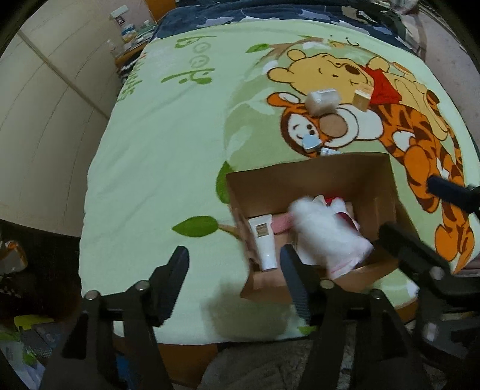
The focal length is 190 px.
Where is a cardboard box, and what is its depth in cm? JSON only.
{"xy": [362, 179], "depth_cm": 23.2}
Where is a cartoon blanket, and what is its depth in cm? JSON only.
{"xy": [210, 102], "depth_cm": 43.4}
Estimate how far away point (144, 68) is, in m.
0.55
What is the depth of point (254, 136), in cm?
38.8
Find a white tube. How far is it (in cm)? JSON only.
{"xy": [260, 225], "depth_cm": 32.2}
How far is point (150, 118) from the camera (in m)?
0.45
